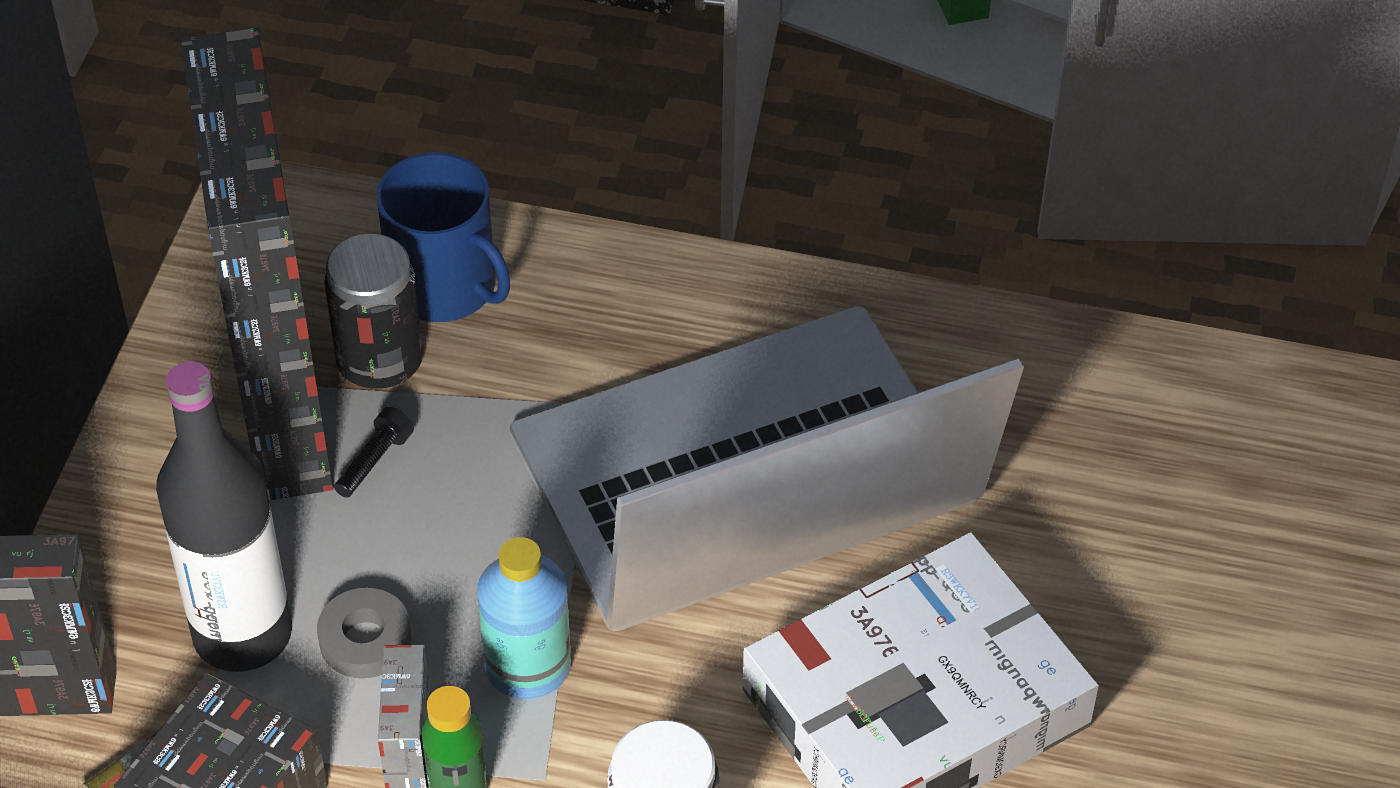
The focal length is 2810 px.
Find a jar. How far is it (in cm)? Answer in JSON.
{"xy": [373, 311], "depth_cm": 220.3}
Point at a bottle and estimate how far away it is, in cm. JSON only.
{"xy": [524, 621], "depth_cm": 202.0}
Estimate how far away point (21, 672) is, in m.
2.040
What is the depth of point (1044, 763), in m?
2.064
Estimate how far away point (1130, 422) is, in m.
2.267
